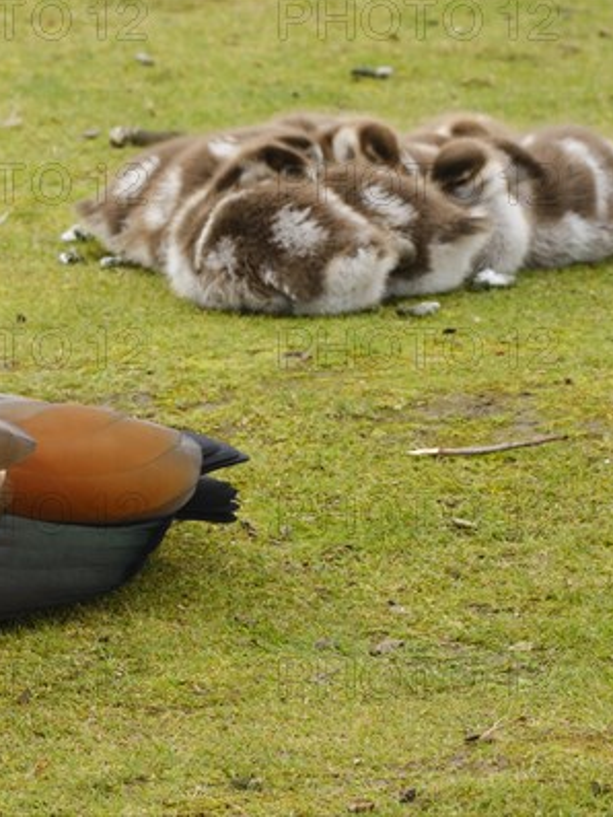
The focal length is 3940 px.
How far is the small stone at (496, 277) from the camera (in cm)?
1801.6
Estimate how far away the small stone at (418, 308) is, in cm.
1731.2
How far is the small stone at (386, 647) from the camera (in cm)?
1107.0
